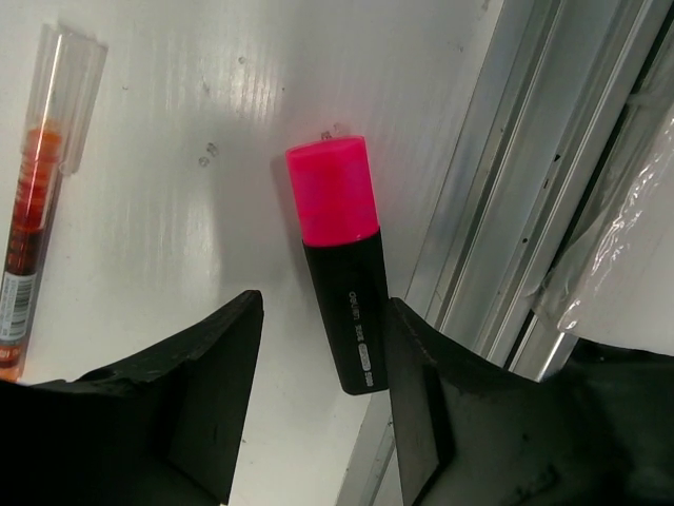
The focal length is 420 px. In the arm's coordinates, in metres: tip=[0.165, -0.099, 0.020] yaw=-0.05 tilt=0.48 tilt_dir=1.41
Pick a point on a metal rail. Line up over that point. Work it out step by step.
Metal rail: pixel (527, 211)
Spot straight below the gripper: (320, 299)
Offset right in the picture: about 0.083 m
Offset up in the picture: about 0.026 m
Picture right, in the arm's axes = (cos(yaw), sin(yaw)) = (cos(-0.05), sin(-0.05)) = (0.999, -0.050)
Picture up, in the arm's axes = (-sin(yaw), cos(yaw)) = (0.050, 0.999)
Move = offset right * picture right + offset up * picture up = 0.083 * (0.999, -0.050) + 0.026 * (0.050, 0.999) = (0.084, 0.022) m
Goal = tip + move = (0.165, -0.099) + (0.084, 0.022) = (0.249, -0.077) m
Distance to move = sqrt(0.084^2 + 0.022^2) = 0.087 m
Lined up to begin with (within 0.02 m)? 0.087 >= 0.02, so no
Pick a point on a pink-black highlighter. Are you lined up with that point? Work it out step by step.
Pink-black highlighter: pixel (342, 274)
Spot straight below the gripper: (320, 299)
Offset right in the picture: about 0.007 m
Offset up in the picture: about 0.010 m
Picture right, in the arm's axes = (cos(yaw), sin(yaw)) = (cos(-0.05), sin(-0.05)) = (0.999, -0.050)
Picture up, in the arm's axes = (-sin(yaw), cos(yaw)) = (0.050, 0.999)
Move = offset right * picture right + offset up * picture up = 0.007 * (0.999, -0.050) + 0.010 * (0.050, 0.999) = (0.007, 0.010) m
Goal = tip + move = (0.165, -0.099) + (0.007, 0.010) = (0.172, -0.089) m
Distance to move = sqrt(0.007^2 + 0.010^2) = 0.012 m
Lined up (within 0.02 m)? 0.012 < 0.02, so yes
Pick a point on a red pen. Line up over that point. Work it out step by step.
Red pen: pixel (31, 221)
Spot straight below the gripper: (320, 299)
Offset right in the picture: about -0.098 m
Offset up in the picture: about 0.030 m
Picture right, in the arm's axes = (cos(yaw), sin(yaw)) = (cos(-0.05), sin(-0.05)) = (0.999, -0.050)
Picture up, in the arm's axes = (-sin(yaw), cos(yaw)) = (0.050, 0.999)
Move = offset right * picture right + offset up * picture up = -0.098 * (0.999, -0.050) + 0.030 * (0.050, 0.999) = (-0.096, 0.035) m
Goal = tip + move = (0.165, -0.099) + (-0.096, 0.035) = (0.069, -0.064) m
Distance to move = sqrt((-0.096)^2 + 0.035^2) = 0.102 m
Lined up to begin with (within 0.02 m)? 0.102 >= 0.02, so no
